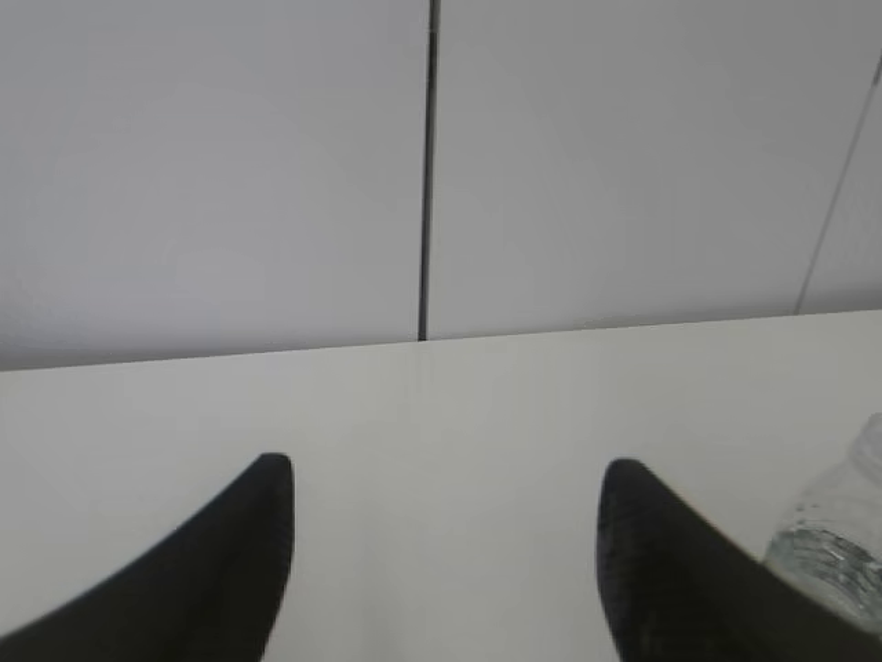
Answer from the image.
Q1. Does reaching the bottle mean moving the hand left or right?
A1. Right.

Q2. Tell me the along-axis distance from the gripper's tips to the bottle. Report lengths in m. A rough figure will do.
A2. Roughly 0.15 metres.

Q3. Does the hand have to go higher or lower in its camera image to point at the bottle?
A3. Down.

